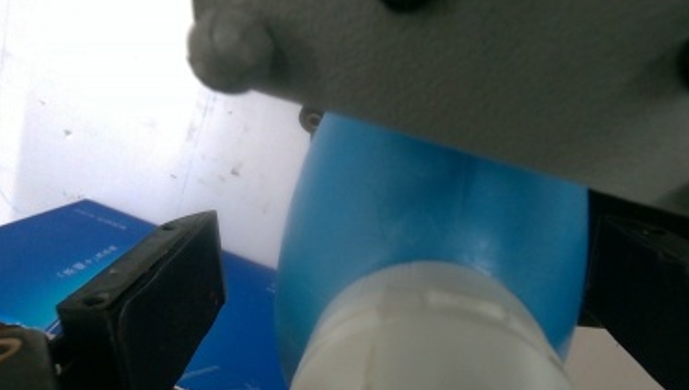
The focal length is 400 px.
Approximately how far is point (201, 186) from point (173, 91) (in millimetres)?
85

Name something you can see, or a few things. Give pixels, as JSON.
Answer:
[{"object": "white cap", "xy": [433, 350]}, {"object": "grey plate", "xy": [489, 62]}]

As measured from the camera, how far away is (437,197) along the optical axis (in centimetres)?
7.4

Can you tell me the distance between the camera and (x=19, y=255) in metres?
0.28

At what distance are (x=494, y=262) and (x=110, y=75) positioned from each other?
380 millimetres

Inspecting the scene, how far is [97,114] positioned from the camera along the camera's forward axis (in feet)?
1.20

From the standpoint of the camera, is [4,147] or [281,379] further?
[4,147]

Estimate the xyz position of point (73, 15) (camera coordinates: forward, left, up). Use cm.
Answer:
(34.5, 22.5, 14.9)

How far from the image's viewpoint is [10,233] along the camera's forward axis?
0.30m

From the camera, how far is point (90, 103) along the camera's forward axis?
362 mm

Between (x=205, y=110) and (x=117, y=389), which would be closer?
(x=117, y=389)

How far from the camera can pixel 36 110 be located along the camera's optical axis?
37.0 centimetres

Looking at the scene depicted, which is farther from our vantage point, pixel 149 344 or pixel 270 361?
pixel 270 361

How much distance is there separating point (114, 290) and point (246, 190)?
12.01 inches

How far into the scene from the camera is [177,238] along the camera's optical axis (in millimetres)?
85

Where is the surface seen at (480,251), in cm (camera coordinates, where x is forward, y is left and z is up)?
(7.2, -2.5, -1.0)

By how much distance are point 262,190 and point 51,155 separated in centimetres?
19.9

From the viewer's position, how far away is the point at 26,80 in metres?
0.36
